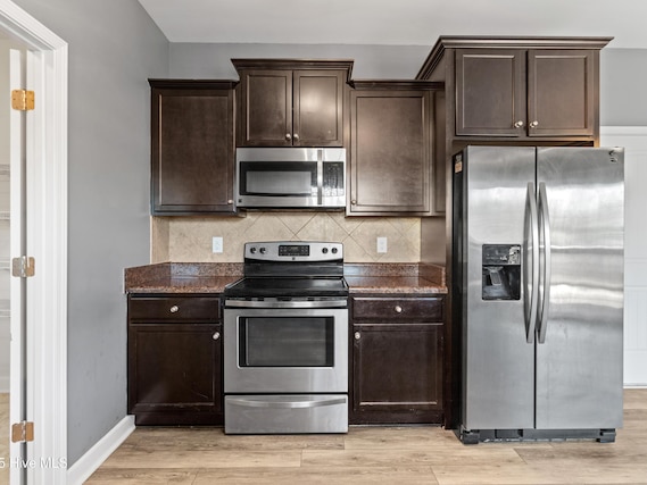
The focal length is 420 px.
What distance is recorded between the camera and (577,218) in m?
2.44

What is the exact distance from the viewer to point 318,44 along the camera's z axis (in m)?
3.38

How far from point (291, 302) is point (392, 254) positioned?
1.11 metres

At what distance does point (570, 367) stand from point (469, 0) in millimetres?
2370

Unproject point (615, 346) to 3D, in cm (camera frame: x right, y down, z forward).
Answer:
(170, 61, 245)

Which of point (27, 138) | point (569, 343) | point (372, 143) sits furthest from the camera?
point (372, 143)

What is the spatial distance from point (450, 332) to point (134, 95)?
2502 millimetres

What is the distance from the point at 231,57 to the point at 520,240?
256 centimetres

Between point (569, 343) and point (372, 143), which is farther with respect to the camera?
point (372, 143)

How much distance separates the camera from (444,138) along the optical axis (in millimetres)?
2711

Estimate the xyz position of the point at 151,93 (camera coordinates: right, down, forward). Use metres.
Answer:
(-1.20, -1.04, 2.97)

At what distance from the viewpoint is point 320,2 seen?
2772 millimetres

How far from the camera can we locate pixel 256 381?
2.57m

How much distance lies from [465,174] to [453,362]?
1.14m

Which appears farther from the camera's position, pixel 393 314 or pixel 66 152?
pixel 393 314

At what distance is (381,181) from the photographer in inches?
117

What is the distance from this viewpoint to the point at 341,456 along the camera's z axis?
235 cm

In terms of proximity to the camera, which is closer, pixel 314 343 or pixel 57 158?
pixel 57 158

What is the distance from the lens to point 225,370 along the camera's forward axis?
2.57 m

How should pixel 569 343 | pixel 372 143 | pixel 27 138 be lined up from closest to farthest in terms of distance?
pixel 27 138 → pixel 569 343 → pixel 372 143

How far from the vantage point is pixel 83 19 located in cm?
212

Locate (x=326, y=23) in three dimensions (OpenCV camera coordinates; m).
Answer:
(0.03, -1.58, 3.04)

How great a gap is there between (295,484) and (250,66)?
257 centimetres
